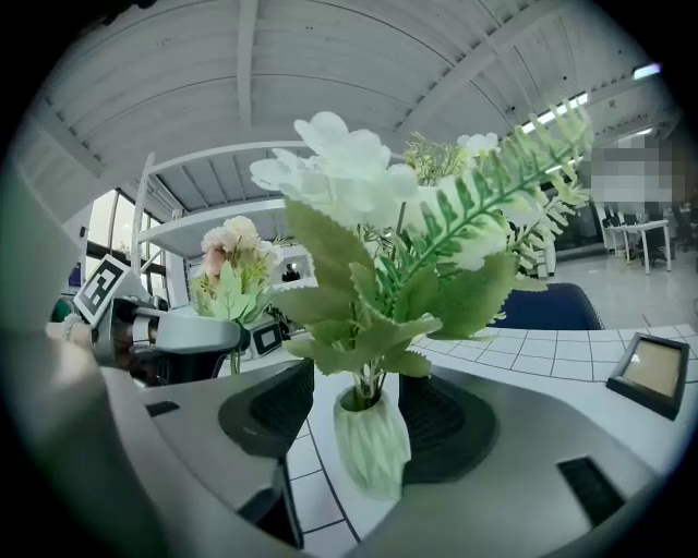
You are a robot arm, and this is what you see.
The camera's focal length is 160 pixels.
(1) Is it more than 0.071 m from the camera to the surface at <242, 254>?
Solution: yep
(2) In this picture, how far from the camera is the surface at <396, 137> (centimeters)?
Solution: I'd say 189 cm.
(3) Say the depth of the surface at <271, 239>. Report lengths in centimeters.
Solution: Its depth is about 122 cm.
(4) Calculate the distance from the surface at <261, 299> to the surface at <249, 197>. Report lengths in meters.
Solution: The distance is about 1.48 m.
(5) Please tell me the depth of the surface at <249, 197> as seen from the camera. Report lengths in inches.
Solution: The depth is 47 in.
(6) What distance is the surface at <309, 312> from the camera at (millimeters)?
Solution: Close to 81 mm.
